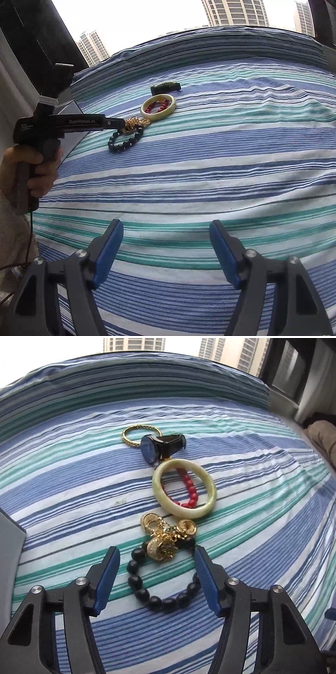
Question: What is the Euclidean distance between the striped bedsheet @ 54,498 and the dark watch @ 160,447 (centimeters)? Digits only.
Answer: 14.7

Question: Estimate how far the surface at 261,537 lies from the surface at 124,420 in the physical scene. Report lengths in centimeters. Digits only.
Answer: 30.3

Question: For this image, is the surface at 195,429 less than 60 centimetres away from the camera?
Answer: Yes

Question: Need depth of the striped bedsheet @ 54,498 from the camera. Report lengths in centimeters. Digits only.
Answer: 15.9

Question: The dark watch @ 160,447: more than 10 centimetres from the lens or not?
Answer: Yes

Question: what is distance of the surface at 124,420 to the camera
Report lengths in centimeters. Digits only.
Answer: 27.1

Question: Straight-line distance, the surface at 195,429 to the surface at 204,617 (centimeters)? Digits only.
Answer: 30.0

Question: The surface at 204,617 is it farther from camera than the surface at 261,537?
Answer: No

